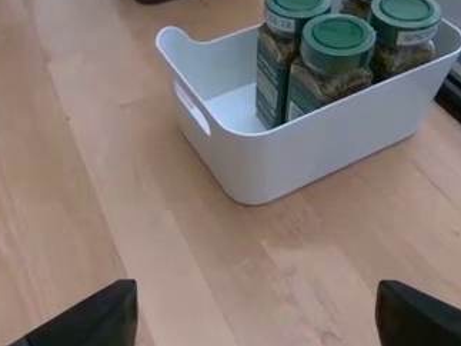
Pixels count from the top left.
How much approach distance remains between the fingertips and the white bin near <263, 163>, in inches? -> 7.8 inches
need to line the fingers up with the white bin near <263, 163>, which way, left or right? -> right
